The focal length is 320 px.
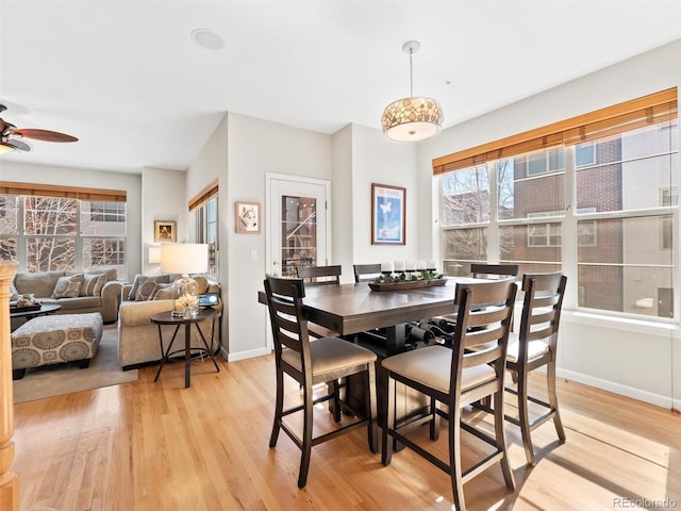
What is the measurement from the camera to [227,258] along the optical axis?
11.4ft

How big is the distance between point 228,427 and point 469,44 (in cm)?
318

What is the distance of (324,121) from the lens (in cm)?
375

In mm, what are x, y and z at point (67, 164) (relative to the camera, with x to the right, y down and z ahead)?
(-4601, -1534, 5438)

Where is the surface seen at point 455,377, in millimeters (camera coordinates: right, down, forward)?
(497, 524, 1388)

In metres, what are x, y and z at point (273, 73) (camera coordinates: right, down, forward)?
(-0.56, -1.54, 2.74)

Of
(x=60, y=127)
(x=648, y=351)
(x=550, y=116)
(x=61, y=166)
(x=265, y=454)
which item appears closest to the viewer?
(x=265, y=454)

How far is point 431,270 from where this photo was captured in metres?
2.46

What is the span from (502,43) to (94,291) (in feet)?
19.9

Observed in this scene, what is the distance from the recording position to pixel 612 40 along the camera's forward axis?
92.0 inches

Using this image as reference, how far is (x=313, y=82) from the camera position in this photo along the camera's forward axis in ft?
9.46

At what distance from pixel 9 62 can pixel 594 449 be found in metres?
4.87

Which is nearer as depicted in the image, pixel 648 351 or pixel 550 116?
pixel 648 351

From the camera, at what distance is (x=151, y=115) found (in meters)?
3.58

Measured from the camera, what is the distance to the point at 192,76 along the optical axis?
2762 mm

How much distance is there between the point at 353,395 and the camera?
7.03 ft

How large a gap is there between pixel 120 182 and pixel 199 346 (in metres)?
4.30

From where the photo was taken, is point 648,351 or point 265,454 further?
point 648,351

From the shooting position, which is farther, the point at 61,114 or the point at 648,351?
the point at 61,114

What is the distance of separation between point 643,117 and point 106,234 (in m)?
7.53

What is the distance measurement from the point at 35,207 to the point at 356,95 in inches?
231

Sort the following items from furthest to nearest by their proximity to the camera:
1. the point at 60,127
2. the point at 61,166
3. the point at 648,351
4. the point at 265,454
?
the point at 61,166 > the point at 60,127 > the point at 648,351 > the point at 265,454

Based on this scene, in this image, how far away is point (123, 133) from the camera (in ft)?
13.4
